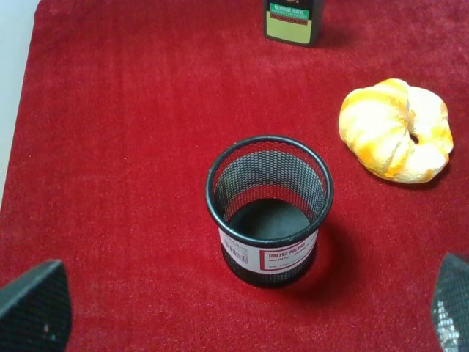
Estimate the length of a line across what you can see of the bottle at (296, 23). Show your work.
Physical size ~ 6.4 cm
Opposite edges: (264, 23), (320, 23)
Size in pixels = 320 - 264 = 56 px
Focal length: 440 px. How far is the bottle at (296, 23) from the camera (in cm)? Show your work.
Distance = focal length * physical size / size in pixels = 440 * 6.4 / 56 = 50.3 cm
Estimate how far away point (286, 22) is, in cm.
50.5
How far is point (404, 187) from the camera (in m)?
0.419
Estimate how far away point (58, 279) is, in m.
0.102
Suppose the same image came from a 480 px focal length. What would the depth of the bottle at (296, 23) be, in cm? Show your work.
Distance = focal length * physical size / size in pixels = 480 * 6.4 / 56 = 54.9 cm
